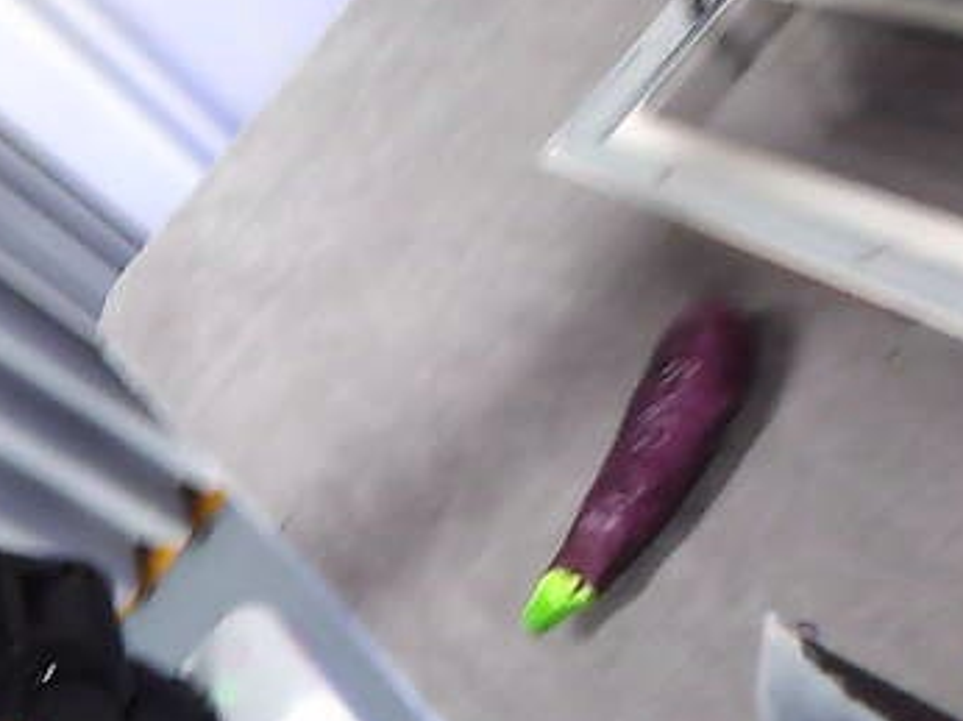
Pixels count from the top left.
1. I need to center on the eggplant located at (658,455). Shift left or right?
The answer is right.
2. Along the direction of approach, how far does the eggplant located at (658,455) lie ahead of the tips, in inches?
About 15.0 inches along the axis.
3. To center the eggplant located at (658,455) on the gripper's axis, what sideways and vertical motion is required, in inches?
You'd move 5.3 inches to the right and 5.4 inches down.
